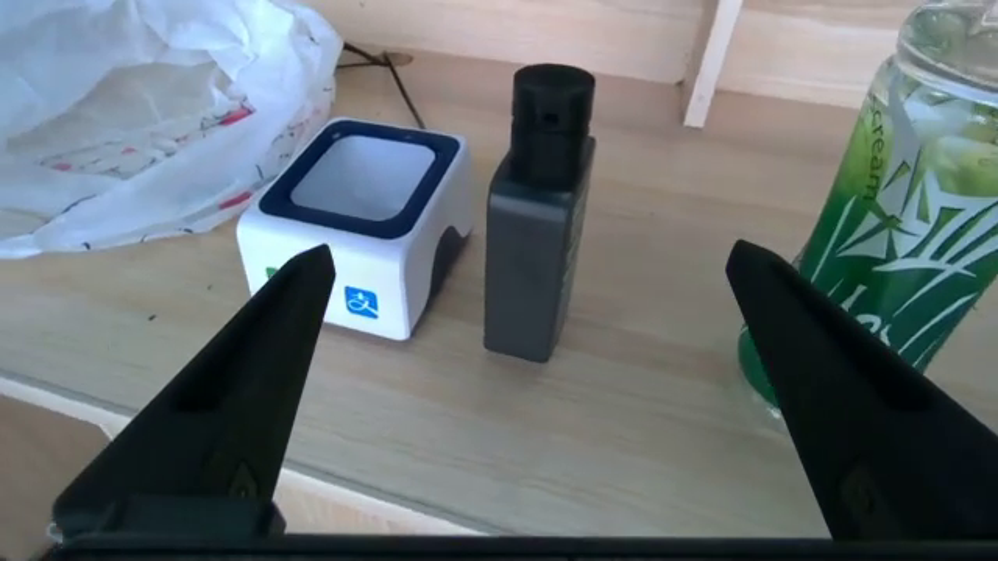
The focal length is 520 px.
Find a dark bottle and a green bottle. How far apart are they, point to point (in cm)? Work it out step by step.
Dark bottle: pixel (538, 232), depth ≈ 21.3 cm
Green bottle: pixel (889, 218), depth ≈ 17.0 cm
Difference across the image ≈ 11.1 cm
Depth difference = 21.3 - 17.0 = 4.3 cm
Straight-line distance = sqrt(difference across the image^2 + depth difference^2) = sqrt(11.1^2 + 4.3^2) = 11.9 cm
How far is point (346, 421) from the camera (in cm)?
24.6
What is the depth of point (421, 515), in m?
0.22
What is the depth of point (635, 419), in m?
0.25
